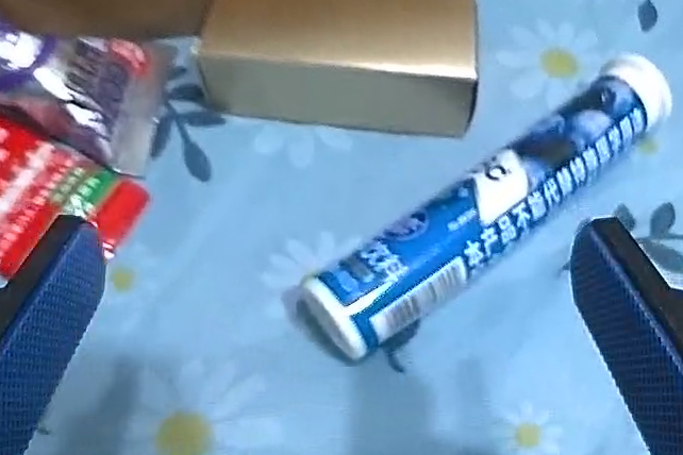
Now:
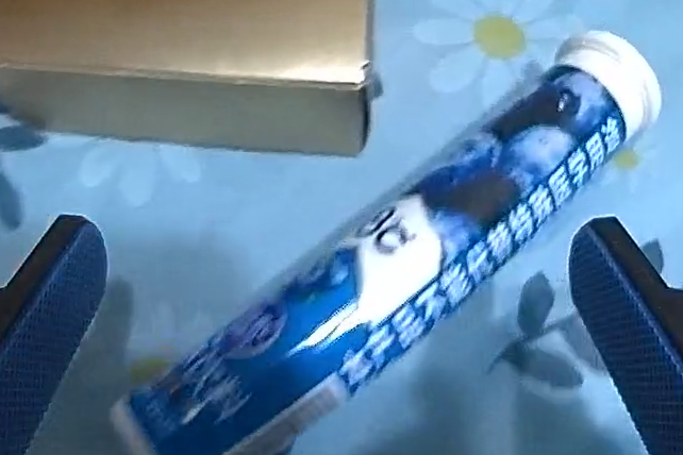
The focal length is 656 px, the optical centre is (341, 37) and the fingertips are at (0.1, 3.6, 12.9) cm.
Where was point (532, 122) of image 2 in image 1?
[584, 107]
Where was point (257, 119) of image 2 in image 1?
[395, 106]
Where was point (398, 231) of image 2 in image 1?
[499, 168]
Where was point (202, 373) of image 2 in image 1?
[373, 253]
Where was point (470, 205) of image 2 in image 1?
[545, 155]
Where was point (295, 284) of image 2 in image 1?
[433, 202]
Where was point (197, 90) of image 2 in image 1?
[359, 78]
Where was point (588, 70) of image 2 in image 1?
[622, 78]
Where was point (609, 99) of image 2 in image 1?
[635, 97]
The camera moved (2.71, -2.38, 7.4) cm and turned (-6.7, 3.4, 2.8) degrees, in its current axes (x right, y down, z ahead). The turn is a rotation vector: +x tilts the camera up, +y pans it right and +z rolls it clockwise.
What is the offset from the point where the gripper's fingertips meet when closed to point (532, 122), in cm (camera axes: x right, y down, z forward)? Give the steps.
In image 1: (584, 107)
Lens distortion: small
With the camera's turn undone = (584, 107) rotated by (6.7, -3.4, -2.8) degrees = (541, 19)
Parallax in y = 19 - 122 = -103 px
Pixels from centre = 19 - 37 = -18 px
Depth = (focal length * move down - pixels from centre * move ahead) / parallax = (656 * (-2.38) - (-18) * 7.4) / (-103) = (-1561.28 - (-133.2)) / (-103) = -1428.08 / (-103) = 13.9 cm
Right of the camera: about 4.2 cm
Down from the camera: about 1.9 cm
From the fingertips = (right, down, depth) - fingertips = (4.2, 1.9, 13.9) - (0.1, 3.6, 12.9) = (4.1, -1.7, 1.0) cm
If I closed now, would that point be between the fingertips? maybe
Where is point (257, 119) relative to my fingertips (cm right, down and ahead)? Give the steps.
In image 1: (395, 106)
Lens distortion: small
With the camera's turn undone = (395, 106) rotated by (6.7, -3.4, -2.8) degrees = (357, 27)
Parallax in x = 357 - 257 = 100 px
Pixels from centre = 357 - 341 = 16 px
Depth = (focal length * move right - pixels from centre * move ahead) / parallax = (656 * 2.71 - 16 * 7.4) / 100 = (1777.76 - 118.4) / 100 = 1659.36 / 100 = 16.6 cm
Right of the camera = (x - centre x) * depth / focal length = (257 - 341) * 16.6 / 656 = -2.1 cm
Down from the camera = (y - centre y) * depth / focal length = (119 - 37) * 16.6 / 656 = 2.1 cm
From the fingertips = (right, down, depth) - fingertips = (-2.1, 2.1, 16.6) - (0.1, 3.6, 12.9) = (-2.2, -1.5, 3.7) cm
If I closed now, would that point be between the fingertips? no
